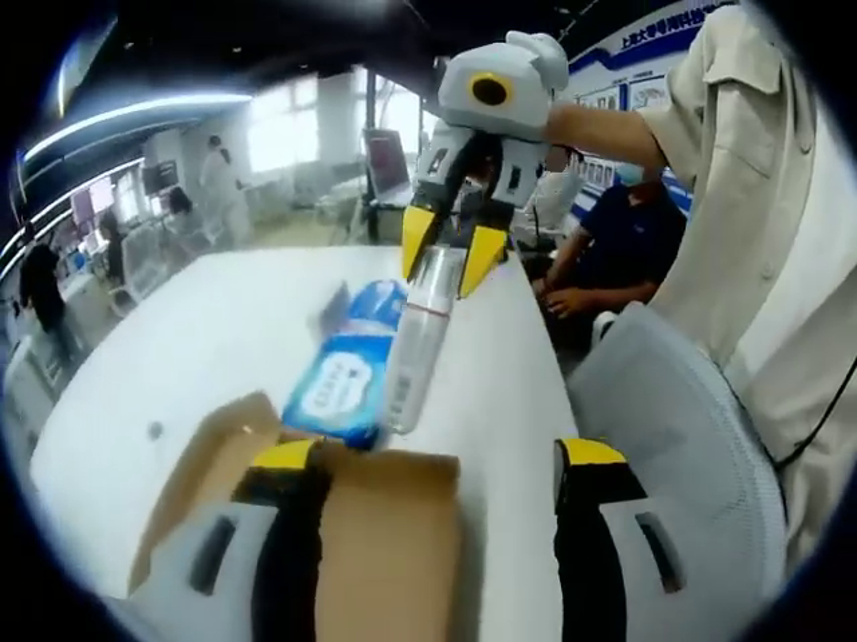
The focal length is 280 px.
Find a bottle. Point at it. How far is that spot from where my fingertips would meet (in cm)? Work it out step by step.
Where the fingertips would meet: at (433, 427), depth: about 12.4 cm
Bottle: at (423, 321), depth: about 16.6 cm
Forward = object depth - fingertip depth = 16.6 - 12.4 = 4.2 cm
Right of the fingertips: about -0.6 cm
Down from the fingertips: about -4.9 cm
Straight-line distance = sqrt(forward^2 + right^2 + down^2) = sqrt(4.2^2 + (-0.6)^2 + (-4.9)^2) = 6.5 cm
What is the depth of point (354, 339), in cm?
38.6
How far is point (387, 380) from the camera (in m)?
0.170
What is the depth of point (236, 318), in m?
0.483
